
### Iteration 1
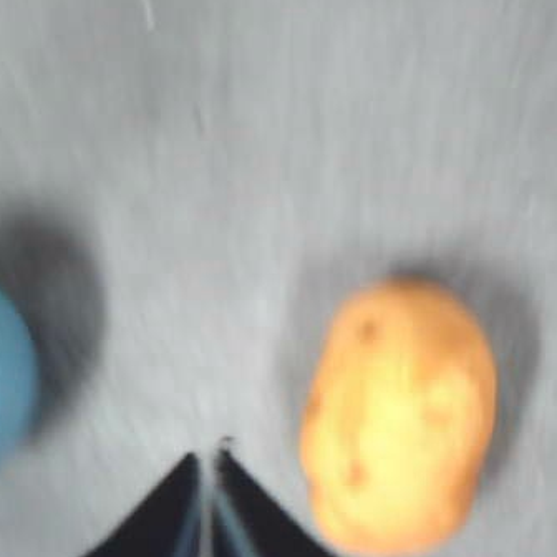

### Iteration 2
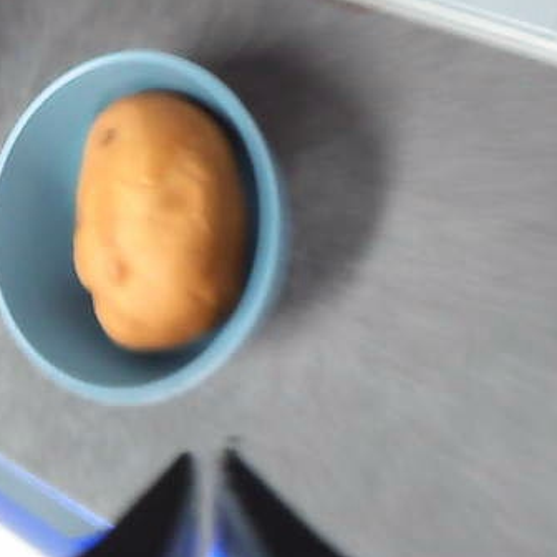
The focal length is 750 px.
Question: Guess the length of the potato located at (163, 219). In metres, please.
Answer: It's 0.092 meters long.

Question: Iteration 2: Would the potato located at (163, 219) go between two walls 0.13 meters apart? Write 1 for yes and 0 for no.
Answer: 1

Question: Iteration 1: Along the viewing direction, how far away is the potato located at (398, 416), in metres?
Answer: 0.236 meters or so.

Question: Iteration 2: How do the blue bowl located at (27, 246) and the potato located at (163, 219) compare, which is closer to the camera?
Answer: The potato is closer.

